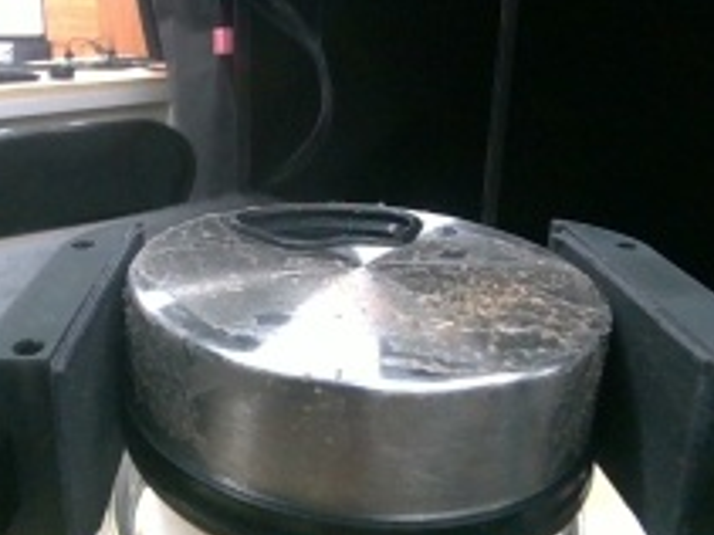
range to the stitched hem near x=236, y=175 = not in view
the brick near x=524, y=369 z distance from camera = not in the image
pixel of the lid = x=367, y=330
